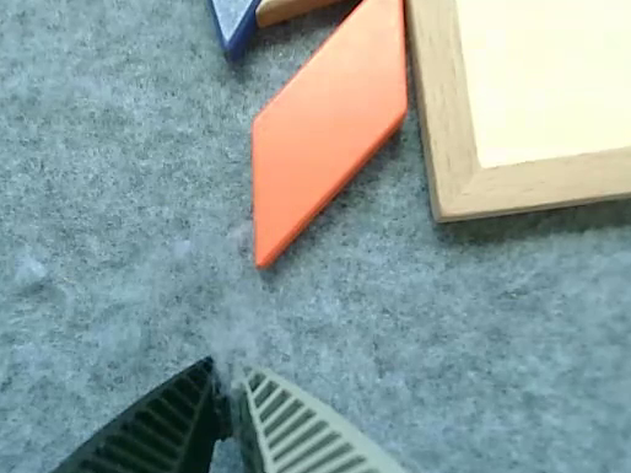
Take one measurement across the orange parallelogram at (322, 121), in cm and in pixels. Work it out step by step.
Physical span ≈ 2.6 cm
Edge pixels: (284, 87), (366, 162)
Apparent span = √((366 − 284)² + (162 − 87)²) = 111 px
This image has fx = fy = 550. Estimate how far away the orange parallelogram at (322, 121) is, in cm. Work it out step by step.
Distance from the camera = focal length × physical span / apparent span = 550 × 2.6 / 111 = 12.9 cm
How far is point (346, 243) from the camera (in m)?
0.134
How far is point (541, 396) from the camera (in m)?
0.125
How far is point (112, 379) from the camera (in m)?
0.139
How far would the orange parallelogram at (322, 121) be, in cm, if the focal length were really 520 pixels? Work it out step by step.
Distance from the camera = focal length × physical span / apparent span = 520 × 2.6 / 111 = 12.2 cm
